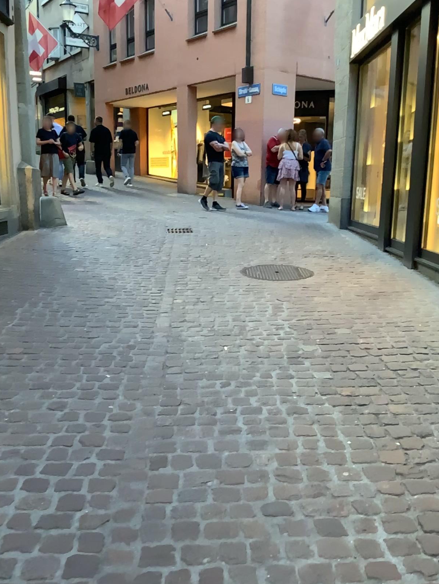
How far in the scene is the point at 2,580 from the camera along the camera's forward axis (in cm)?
168

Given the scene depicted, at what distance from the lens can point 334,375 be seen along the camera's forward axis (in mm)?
3164

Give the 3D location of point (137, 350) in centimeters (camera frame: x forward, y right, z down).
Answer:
(353, -50, 35)

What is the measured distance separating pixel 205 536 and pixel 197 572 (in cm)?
16

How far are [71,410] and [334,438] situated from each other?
1204mm

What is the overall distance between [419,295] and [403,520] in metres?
3.02

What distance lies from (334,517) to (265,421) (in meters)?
0.74

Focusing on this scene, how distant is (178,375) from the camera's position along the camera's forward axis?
3.18m

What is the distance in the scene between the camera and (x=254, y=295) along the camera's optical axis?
15.5ft

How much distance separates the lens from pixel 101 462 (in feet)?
7.54

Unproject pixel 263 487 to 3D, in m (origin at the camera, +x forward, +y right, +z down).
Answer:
(2.14, 0.16, 0.72)

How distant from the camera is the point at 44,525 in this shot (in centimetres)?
192

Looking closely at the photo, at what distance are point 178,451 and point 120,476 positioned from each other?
278 millimetres

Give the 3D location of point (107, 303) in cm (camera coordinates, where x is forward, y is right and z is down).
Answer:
(447, -86, 9)

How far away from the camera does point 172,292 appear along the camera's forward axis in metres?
4.82

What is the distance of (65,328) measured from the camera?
3.88m

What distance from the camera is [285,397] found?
291cm
